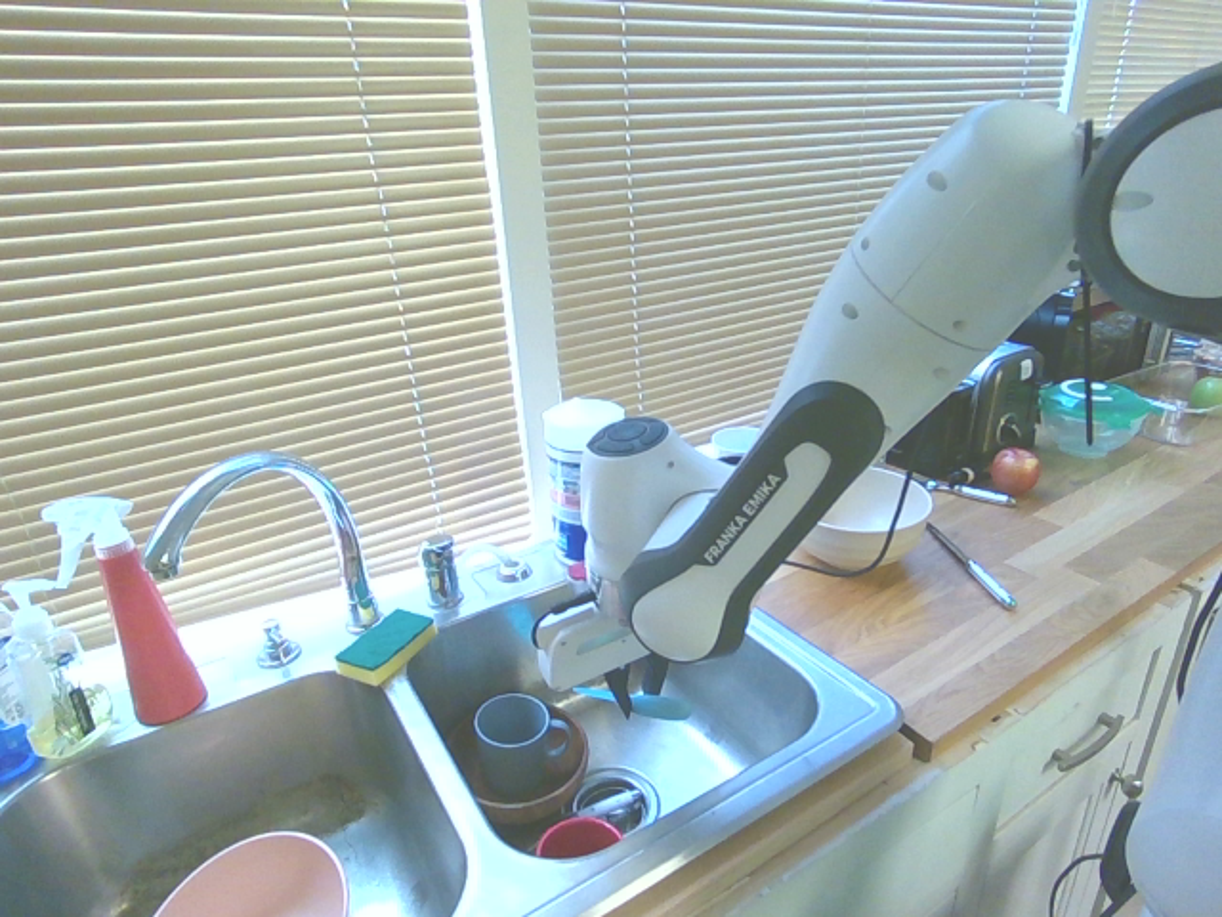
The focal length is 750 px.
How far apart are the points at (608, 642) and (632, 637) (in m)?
0.027
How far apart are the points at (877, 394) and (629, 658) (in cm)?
40.2
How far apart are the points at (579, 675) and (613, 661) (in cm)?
3.7
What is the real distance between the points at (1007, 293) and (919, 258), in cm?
4.9
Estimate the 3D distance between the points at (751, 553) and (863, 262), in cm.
19.4
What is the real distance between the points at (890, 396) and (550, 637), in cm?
38.2
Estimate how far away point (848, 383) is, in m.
0.444
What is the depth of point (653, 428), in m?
0.622
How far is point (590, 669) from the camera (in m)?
0.720
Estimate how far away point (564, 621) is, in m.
0.690
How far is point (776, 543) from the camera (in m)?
0.485
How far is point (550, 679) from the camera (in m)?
0.701
